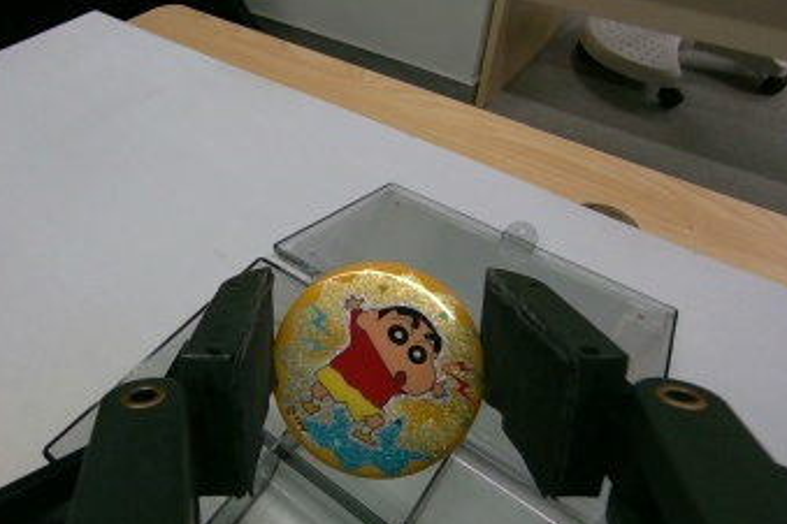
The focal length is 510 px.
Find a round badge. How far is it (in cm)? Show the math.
Pixel: (379, 374)
Edges: (378, 265), (378, 476)
Span in pixels = 476 - 265 = 211 px
Physical span ≈ 3.7 cm
Distance from the camera = focal length · physical span / span in pixels = 510 · 3.7 / 211 = 8.9 cm
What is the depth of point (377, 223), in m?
0.313
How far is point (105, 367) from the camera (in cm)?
25.8
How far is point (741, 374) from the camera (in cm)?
24.6
